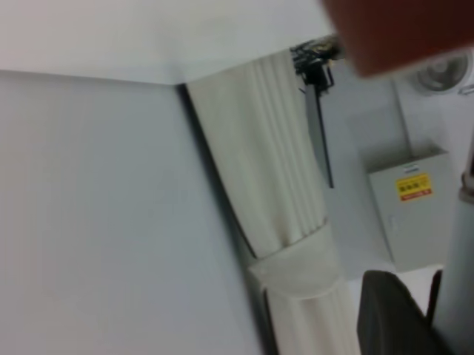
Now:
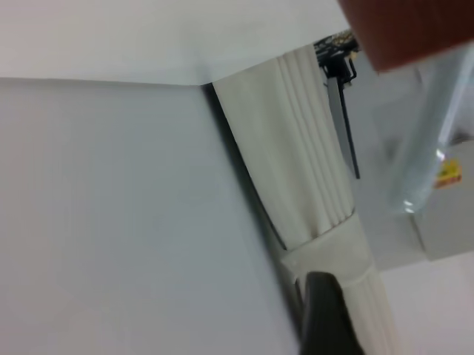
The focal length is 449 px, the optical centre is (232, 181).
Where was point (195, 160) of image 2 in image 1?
[165, 163]
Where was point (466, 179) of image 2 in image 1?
[437, 192]
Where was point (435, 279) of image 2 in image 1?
hidden
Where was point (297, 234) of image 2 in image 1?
[267, 243]
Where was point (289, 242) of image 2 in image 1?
[259, 251]
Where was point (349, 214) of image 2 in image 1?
[320, 224]
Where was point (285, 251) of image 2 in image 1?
[255, 259]
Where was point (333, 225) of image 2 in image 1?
[304, 235]
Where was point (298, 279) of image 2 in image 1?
[266, 289]
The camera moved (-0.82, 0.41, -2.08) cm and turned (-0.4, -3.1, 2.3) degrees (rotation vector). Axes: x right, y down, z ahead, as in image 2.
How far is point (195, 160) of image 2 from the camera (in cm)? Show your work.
Match in image 1: (165, 163)
Lens distortion: small
Corrected for the turn = (165, 163) rotated by (0.4, 3.1, -2.3) degrees = (189, 162)
Disparity in x = 189 − 195 = -6 px, too small to triangulate
Estimated depth ≈ 65.2 cm
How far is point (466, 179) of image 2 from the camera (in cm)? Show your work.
Match in image 1: (437, 192)
Lens distortion: small
Corrected for the turn = (437, 192) rotated by (0.4, 3.1, -2.3) degrees = (467, 180)
Disparity in x = 467 − 466 = 1 px, too small to triangulate
Estimated depth ≈ 250.1 cm
